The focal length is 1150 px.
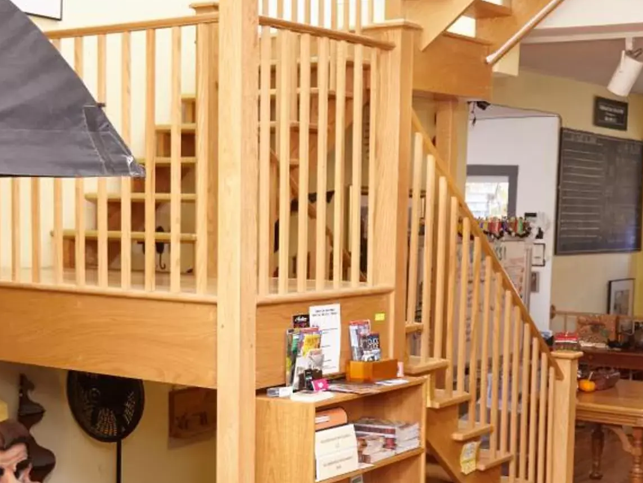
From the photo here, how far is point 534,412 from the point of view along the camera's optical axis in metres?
6.03

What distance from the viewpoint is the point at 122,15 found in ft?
20.4

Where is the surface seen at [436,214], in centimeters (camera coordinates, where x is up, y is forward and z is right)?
(11, 520, 51)

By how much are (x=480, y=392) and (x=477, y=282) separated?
607mm

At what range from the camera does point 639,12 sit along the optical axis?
6.33m

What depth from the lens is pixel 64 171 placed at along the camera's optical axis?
1.69 meters

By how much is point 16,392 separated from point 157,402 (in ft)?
3.50

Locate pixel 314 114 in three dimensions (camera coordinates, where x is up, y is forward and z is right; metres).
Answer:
(0.60, 5.59, -0.04)

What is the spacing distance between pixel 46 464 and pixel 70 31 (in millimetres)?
2035

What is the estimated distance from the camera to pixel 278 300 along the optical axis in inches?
157

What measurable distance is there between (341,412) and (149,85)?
136cm

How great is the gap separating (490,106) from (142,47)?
13.4ft

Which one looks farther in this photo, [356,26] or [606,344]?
[606,344]

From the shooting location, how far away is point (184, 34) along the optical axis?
6.53 metres

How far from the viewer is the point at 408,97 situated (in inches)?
184

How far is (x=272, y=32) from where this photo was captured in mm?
4702

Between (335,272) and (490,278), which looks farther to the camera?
(490,278)

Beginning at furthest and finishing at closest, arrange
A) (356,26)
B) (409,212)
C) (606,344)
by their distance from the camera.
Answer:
(606,344) → (356,26) → (409,212)

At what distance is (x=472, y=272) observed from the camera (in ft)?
18.1

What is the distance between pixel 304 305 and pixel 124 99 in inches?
38.2

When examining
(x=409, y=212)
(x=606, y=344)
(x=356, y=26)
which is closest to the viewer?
(x=409, y=212)

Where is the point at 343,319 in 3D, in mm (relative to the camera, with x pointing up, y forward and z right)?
(-298, 4382, 81)

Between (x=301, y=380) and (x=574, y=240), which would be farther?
(x=574, y=240)
